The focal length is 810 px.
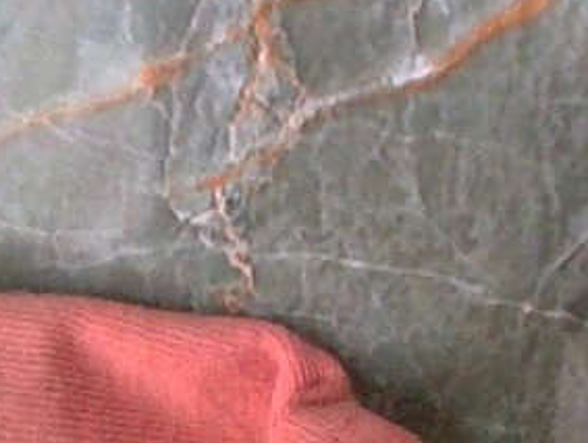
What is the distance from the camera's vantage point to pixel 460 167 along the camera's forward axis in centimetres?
7.4

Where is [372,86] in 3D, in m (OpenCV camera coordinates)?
(0.007, -0.012, 0.072)

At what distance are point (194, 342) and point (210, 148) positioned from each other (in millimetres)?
19

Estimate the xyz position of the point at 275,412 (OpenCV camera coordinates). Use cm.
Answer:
(-0.2, 1.9, 8.0)

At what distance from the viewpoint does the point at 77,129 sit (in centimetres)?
7.7

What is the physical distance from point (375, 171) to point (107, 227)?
2.7 cm

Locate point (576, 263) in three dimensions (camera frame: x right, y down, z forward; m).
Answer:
(0.027, 0.004, 0.077)

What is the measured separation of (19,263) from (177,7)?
1.22 inches

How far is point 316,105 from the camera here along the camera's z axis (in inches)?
2.89

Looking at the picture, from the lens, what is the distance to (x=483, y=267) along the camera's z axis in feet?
0.256

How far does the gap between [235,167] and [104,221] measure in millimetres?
14

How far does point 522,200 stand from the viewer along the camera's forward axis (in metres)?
0.075

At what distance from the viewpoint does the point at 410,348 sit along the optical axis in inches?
3.26

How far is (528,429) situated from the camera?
85mm

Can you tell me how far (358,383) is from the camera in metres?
0.085

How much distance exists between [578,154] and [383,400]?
0.033 metres

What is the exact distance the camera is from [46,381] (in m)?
0.080

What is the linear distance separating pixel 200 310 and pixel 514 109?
0.037 meters
